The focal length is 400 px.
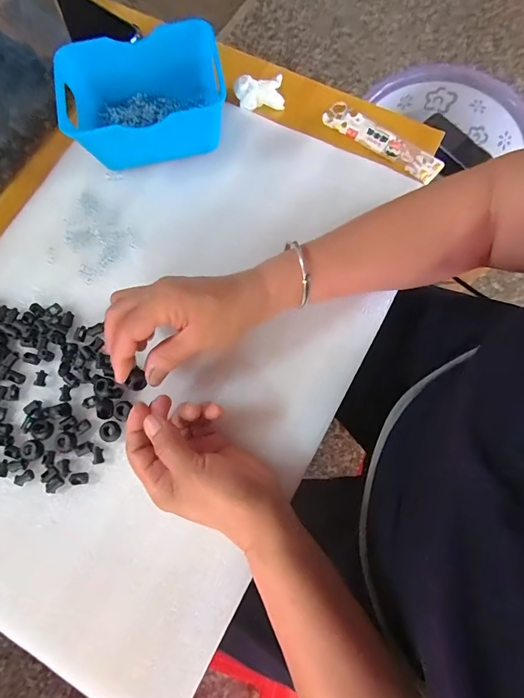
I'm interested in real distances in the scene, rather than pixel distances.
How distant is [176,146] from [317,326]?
0.740ft

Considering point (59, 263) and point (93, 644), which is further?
point (59, 263)

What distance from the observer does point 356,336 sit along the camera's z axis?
1.219ft

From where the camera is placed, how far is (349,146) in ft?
1.404

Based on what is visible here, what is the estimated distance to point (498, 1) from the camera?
39.84 inches

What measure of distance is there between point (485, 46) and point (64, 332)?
4.044ft

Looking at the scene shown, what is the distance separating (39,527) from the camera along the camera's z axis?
0.329m

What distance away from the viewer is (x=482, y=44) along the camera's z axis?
3.302ft

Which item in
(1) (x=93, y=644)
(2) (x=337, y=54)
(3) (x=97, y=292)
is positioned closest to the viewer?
(1) (x=93, y=644)

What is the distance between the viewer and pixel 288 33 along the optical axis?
3.350ft

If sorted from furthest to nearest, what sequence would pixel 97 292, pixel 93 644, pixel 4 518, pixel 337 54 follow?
pixel 337 54 → pixel 97 292 → pixel 4 518 → pixel 93 644

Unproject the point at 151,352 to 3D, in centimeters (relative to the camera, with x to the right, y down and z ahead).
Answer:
(-8.6, 0.3, 31.2)

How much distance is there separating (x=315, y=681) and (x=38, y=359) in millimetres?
335

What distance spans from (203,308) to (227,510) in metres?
0.145

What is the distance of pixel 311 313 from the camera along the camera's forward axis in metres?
0.366

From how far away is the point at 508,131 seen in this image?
2.198ft

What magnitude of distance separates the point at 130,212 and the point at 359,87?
914 mm

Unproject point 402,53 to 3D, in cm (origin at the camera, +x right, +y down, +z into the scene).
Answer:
(35.4, -74.5, 100.9)

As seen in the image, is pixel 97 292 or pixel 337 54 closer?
pixel 97 292

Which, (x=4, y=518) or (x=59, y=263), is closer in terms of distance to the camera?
(x=4, y=518)

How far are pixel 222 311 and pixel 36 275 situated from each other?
211 millimetres

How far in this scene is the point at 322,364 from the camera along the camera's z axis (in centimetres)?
36.1

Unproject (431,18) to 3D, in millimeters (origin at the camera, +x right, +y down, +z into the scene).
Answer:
(413, -808, 977)
